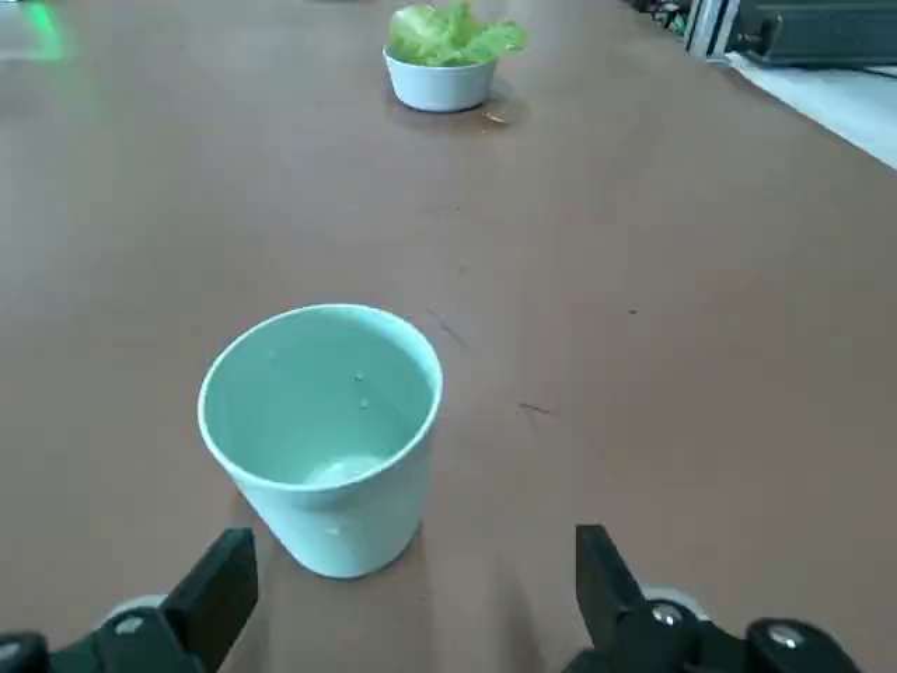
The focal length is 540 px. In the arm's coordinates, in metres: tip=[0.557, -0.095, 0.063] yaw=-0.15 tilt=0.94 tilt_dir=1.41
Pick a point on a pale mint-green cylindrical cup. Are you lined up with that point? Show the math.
Pale mint-green cylindrical cup: pixel (318, 405)
Going straight down, the gripper lands at: (426, 613)
Gap right in the picture: about -0.044 m
Gap up in the picture: about 0.066 m
Picture right, in the arm's axes = (cos(yaw), sin(yaw)) = (cos(-0.15), sin(-0.15)) = (0.989, -0.149)
Picture up, in the arm's axes = (-sin(yaw), cos(yaw)) = (0.149, 0.989)
Move = gap right * picture right + gap up * picture up = -0.044 * (0.989, -0.149) + 0.066 * (0.149, 0.989) = (-0.034, 0.072) m
New position = tip + move = (0.557, -0.095) + (-0.034, 0.072) = (0.523, -0.023) m
Length of the move = sqrt((-0.034)^2 + 0.072^2) = 0.080 m
Lined up (within 0.02 m)? 0.080 >= 0.02, so no
